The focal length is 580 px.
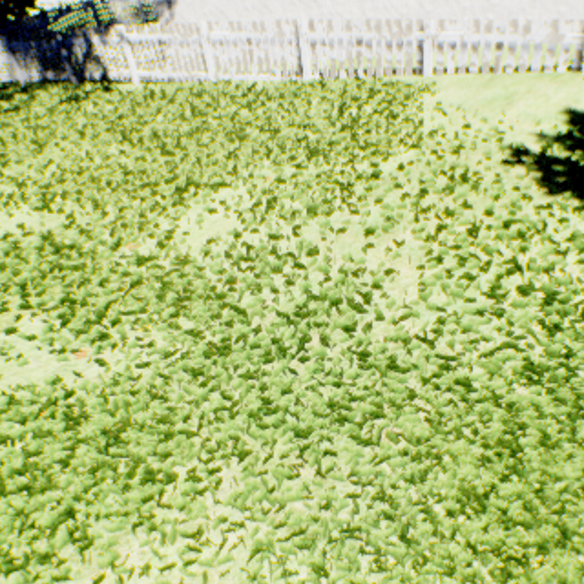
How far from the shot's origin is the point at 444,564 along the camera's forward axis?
302cm

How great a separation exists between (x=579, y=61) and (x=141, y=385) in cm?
839

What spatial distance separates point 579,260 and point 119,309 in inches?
164

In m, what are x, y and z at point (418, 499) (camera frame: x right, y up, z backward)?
(0.77, -1.27, -3.41)

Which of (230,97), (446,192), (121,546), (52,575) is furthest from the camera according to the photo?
(230,97)

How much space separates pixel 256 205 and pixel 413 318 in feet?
9.38

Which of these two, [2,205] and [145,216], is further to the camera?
[2,205]

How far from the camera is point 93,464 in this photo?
3816mm

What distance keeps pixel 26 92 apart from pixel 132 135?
8342mm

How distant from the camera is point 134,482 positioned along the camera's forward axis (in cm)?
371

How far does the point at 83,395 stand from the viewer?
15.1 ft

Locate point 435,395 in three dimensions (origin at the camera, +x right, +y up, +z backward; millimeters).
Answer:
(1021, -747, -4071)

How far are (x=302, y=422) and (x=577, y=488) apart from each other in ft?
5.92

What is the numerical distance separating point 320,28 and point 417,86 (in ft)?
8.42

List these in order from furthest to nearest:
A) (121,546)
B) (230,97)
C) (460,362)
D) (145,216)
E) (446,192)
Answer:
(230,97) → (145,216) → (446,192) → (460,362) → (121,546)

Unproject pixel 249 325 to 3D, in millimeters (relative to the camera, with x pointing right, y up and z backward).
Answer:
(-369, -318, -5092)

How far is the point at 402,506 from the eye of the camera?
130 inches

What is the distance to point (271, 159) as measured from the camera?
8309mm

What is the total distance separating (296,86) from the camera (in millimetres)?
12061

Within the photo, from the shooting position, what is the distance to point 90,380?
4.66m

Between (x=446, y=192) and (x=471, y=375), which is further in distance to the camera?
(x=446, y=192)

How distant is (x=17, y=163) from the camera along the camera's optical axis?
10.7 metres

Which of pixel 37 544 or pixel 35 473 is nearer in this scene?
pixel 37 544
